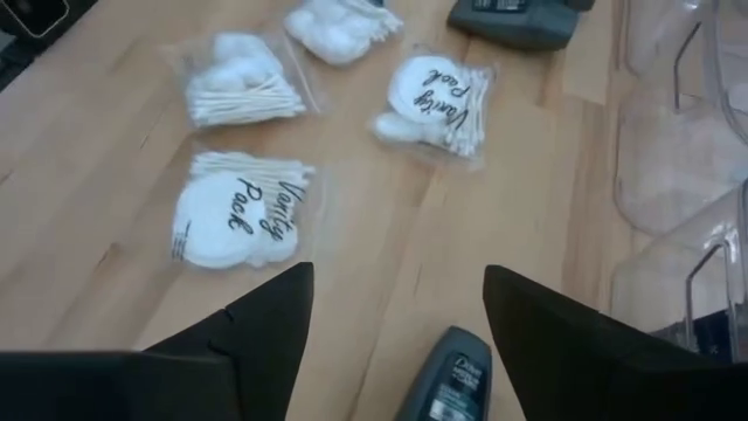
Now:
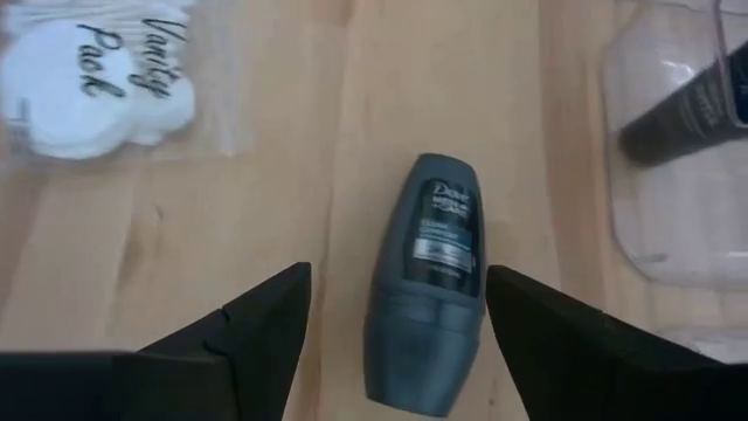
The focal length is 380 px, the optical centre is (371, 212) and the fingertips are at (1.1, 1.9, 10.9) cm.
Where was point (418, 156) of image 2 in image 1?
[449, 327]
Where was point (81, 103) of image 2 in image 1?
[224, 232]
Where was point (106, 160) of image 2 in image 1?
[227, 272]
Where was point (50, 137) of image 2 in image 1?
[197, 250]
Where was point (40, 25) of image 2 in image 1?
[215, 171]
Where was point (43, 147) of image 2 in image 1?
[190, 256]
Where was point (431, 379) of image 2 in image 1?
out of view
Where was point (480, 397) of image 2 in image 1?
out of view
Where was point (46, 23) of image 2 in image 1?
[219, 171]
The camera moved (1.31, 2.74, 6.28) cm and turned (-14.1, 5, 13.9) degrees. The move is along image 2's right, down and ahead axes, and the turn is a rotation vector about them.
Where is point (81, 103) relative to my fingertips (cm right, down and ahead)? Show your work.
Match in image 1: (224, 232)
Lens distortion: small
Without the rotation = (224, 232) rotated by (14.1, -5, -13.9) degrees = (182, 178)
Shift in x = 182 - 81 = 101 px
Pixels from centre = 182 - 371 = -189 px
Depth = (focal length * move right - pixels from centre * move ahead) / shift = (380 * 1.31 - (-189) * 6.28) / 101 = (497.8 - (-1186.92)) / 101 = 1684.72 / 101 = 16.7 cm
Right of the camera: about -12.9 cm
Down from the camera: about -4.9 cm
From the fingertips = (right, down, depth) - fingertips = (-12.9, -4.9, 16.7) - (1.1, 1.9, 10.9) = (-14.0, -6.8, 5.8) cm
Between the fingers? no
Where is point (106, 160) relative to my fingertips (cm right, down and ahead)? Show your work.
Match in image 1: (227, 272)
Lens distortion: small
Without the rotation = (227, 272) rotated by (14.1, -5, -13.9) degrees = (199, 217)
Shift in x = 199 - 106 = 93 px
Pixels from centre = 199 - 371 = -172 px
Depth = (focal length * move right - pixels from centre * move ahead) / shift = (380 * 1.31 - (-172) * 6.28) / 93 = (497.8 - (-1080.16)) / 93 = 1577.96 / 93 = 17.0 cm
Right of the camera = (x - centre x) * depth / focal length = (106 - 371) * 17.0 / 380 = -11.9 cm
Down from the camera = (y - centre y) * depth / focal length = (160 - 212) * 17.0 / 380 = -2.3 cm
From the fingertips = (right, down, depth) - fingertips = (-11.9, -2.3, 17.0) - (1.1, 1.9, 10.9) = (-13.0, -4.2, 6.1) cm
Between the fingers? no
